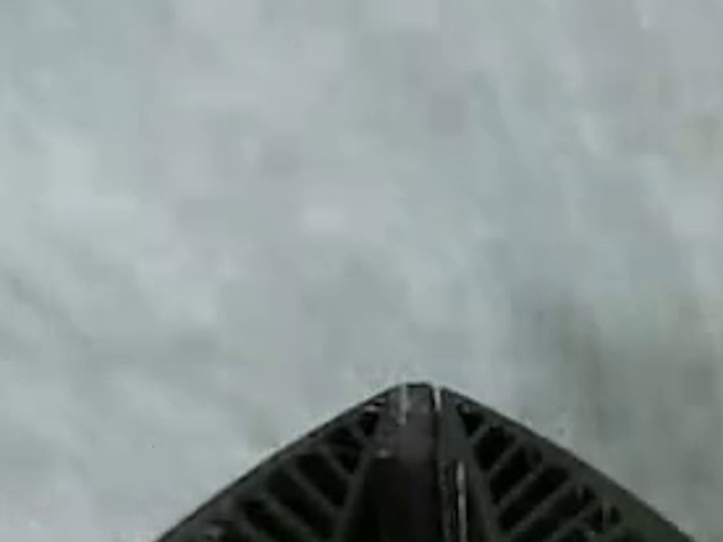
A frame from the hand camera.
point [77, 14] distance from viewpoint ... 17.8 centimeters
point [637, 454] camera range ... 15.5 centimeters
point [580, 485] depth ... 10.9 centimeters
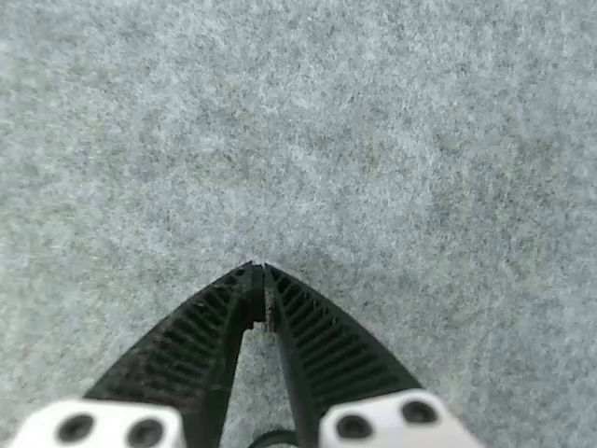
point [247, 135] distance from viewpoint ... 13.7 centimeters
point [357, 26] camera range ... 14.1 centimeters
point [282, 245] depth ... 13.6 centimeters
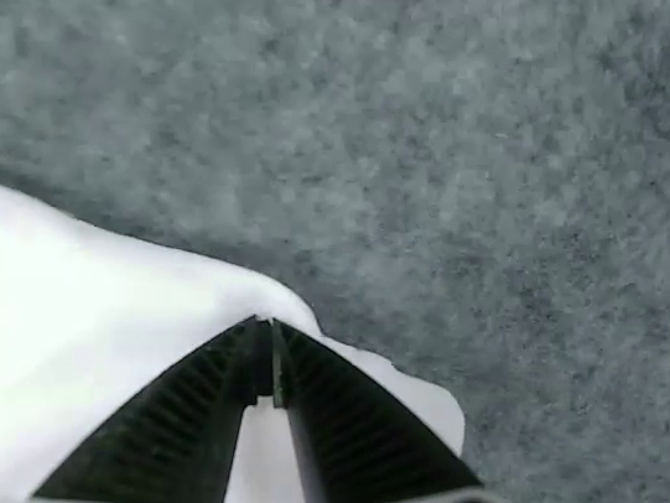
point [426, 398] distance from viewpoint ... 14.0 centimeters
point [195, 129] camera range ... 12.3 centimeters
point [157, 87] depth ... 12.0 centimeters
